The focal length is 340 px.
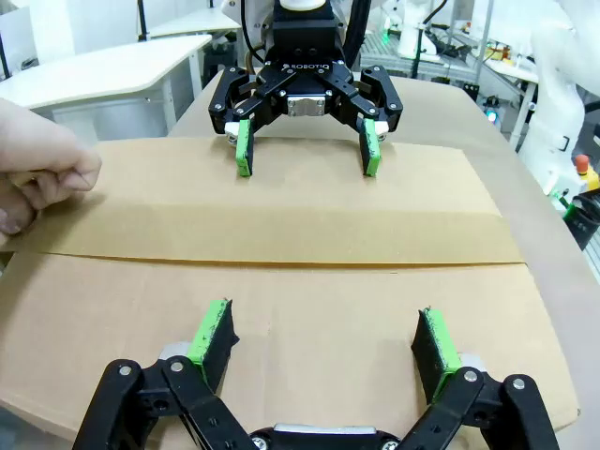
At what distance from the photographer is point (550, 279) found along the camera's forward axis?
31.0cm

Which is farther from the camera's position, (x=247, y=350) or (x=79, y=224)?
(x=79, y=224)

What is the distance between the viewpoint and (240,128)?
23.9cm

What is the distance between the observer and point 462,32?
1.858 metres

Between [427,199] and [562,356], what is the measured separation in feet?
0.456

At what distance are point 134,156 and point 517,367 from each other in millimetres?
311

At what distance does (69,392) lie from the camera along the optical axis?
114 millimetres

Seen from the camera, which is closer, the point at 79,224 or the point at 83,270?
the point at 83,270

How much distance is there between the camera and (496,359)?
130 mm

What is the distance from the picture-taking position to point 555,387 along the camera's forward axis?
115mm

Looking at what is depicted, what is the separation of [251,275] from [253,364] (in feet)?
0.158

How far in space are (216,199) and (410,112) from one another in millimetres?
491

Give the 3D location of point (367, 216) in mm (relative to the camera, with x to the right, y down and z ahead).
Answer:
(42, -9, 212)

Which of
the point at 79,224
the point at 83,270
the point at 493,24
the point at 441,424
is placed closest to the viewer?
the point at 441,424

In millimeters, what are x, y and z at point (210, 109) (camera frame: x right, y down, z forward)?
(-70, -94, 248)

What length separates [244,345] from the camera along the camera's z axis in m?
0.139

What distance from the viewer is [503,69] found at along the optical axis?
1.353 metres

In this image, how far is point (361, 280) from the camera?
0.541 feet

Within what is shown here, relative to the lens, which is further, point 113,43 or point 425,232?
point 113,43

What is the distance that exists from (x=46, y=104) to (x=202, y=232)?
924 mm

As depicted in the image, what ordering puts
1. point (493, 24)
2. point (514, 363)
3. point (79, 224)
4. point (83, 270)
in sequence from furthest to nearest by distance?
point (493, 24)
point (79, 224)
point (83, 270)
point (514, 363)

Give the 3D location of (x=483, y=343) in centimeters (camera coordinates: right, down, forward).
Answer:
(8.5, 5.3, 13.7)

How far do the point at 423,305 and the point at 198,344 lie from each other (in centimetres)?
10.4
